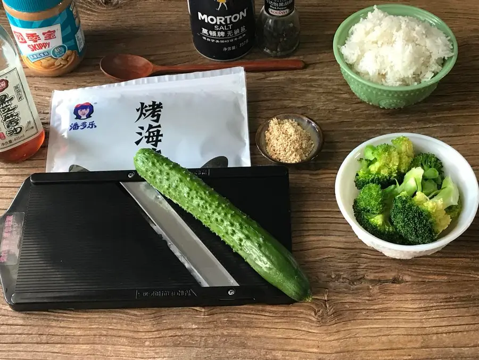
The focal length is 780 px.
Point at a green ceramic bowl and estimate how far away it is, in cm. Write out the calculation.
Position in the image: (391, 92)
Endpoints: (342, 73), (457, 48)
Apparent size = √((457 - 342)² + (73 - 48)²) = 118 px
Physical size ≈ 13.1 cm
Distance = focal length · physical size / apparent size = 780 · 13.1 / 118 = 86.6 cm
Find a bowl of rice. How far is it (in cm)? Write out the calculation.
Position in the image: (394, 54)
Endpoints: (335, 54), (457, 52)
Apparent size = √((457 - 335)² + (54 - 52)²) = 122 px
Physical size ≈ 13.5 cm
Distance = focal length · physical size / apparent size = 780 · 13.5 / 122 = 86.3 cm
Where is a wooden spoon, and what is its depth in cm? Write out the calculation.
Position in the image: (148, 68)
Endpoints: (100, 66), (304, 65)
Apparent size = √((304 - 100)² + (66 - 65)²) = 204 px
Physical size ≈ 24.7 cm
Distance = focal length · physical size / apparent size = 780 · 24.7 / 204 = 94.4 cm
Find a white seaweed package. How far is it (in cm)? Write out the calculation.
Position in the image: (151, 122)
Endpoints: (50, 132), (247, 112)
Apparent size = √((247 - 50)² + (132 - 112)²) = 198 px
Physical size ≈ 22.7 cm
Distance = focal length · physical size / apparent size = 780 · 22.7 / 198 = 89.4 cm
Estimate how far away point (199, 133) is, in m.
0.88
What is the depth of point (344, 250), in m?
0.80
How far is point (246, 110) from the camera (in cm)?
89.6
